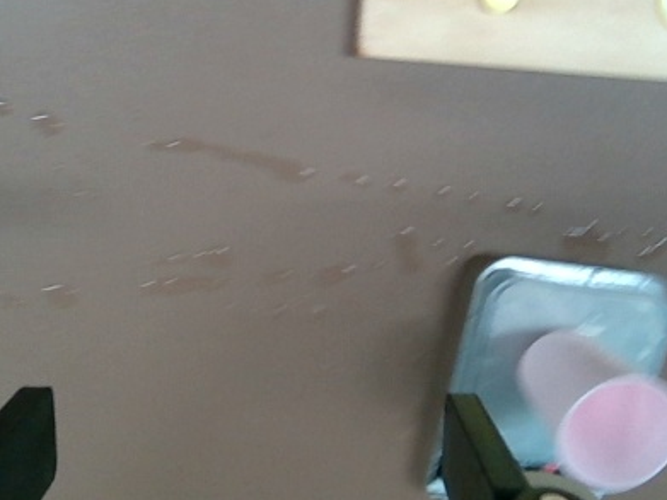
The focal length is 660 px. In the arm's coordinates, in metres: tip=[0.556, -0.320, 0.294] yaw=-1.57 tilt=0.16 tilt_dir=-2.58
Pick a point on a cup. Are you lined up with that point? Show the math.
Cup: at (618, 420)
Going straight down, the gripper lands at: (240, 176)
Offset right in the image: about 0.213 m
Offset up in the image: about -0.126 m
Image right, in the arm's axes = (cos(yaw), sin(yaw)) = (cos(-1.57), sin(-1.57)) = (0.001, -1.000)
Image up, in the arm's axes = (-sin(yaw), cos(yaw)) = (1.000, 0.001)
Move = offset right * image right + offset up * image up = 0.213 * (0.001, -1.000) + (-0.126) * (1.000, 0.001) = (-0.126, -0.213) m
New position = tip + move = (0.556, -0.320) + (-0.126, -0.213) = (0.430, -0.533) m
Distance to move = sqrt((-0.126)^2 + (-0.213)^2) = 0.247 m
Lined up (within 0.02 m)? 0.247 >= 0.02, so no
